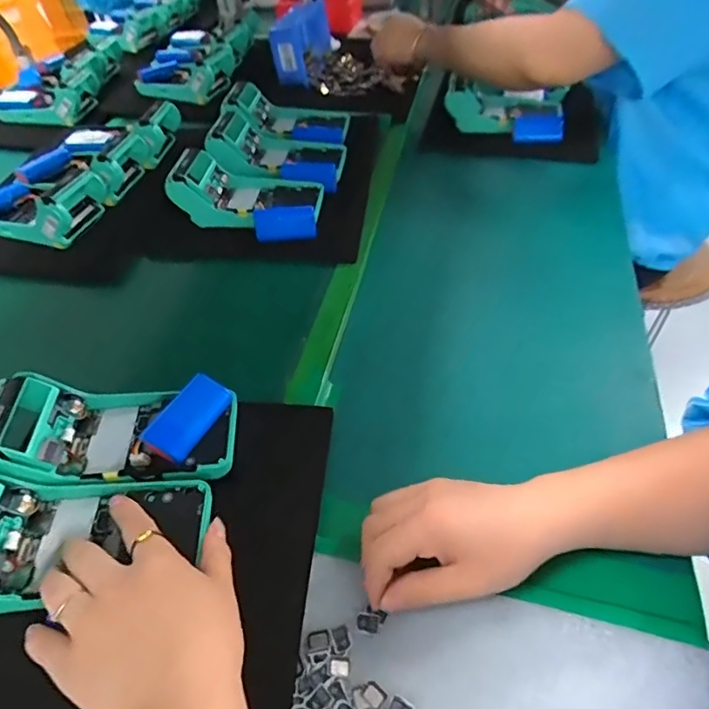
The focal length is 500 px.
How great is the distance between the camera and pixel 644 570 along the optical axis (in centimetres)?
34.6

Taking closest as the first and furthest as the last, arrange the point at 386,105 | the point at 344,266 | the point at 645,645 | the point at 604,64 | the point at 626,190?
the point at 645,645 → the point at 344,266 → the point at 604,64 → the point at 626,190 → the point at 386,105

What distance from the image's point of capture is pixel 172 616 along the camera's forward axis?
0.879 ft

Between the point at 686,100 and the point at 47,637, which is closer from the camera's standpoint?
the point at 47,637

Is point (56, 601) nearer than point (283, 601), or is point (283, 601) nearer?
point (56, 601)

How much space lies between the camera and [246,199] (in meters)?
0.620

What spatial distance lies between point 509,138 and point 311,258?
1.262 ft

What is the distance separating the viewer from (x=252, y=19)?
970 mm

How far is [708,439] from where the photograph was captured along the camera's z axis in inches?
13.81

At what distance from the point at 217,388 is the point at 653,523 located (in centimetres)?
31.9

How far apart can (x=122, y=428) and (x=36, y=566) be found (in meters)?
0.109

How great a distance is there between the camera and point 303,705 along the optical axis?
29.6 cm

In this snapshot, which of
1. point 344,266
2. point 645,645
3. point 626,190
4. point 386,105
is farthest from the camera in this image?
point 386,105

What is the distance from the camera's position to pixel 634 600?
1.090 ft

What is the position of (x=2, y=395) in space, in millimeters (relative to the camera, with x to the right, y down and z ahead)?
(-249, 29, 356)

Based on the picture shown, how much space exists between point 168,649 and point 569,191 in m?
0.693

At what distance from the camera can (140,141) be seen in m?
0.638

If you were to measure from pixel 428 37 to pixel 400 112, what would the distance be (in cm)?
14.5

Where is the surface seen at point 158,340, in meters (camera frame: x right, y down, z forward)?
(-0.224, -0.016, 0.575)

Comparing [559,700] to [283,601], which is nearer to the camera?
[559,700]

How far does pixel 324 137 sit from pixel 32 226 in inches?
14.82

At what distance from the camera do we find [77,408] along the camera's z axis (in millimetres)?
389

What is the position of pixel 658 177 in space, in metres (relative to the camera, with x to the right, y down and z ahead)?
(0.445, -0.259, 0.736)
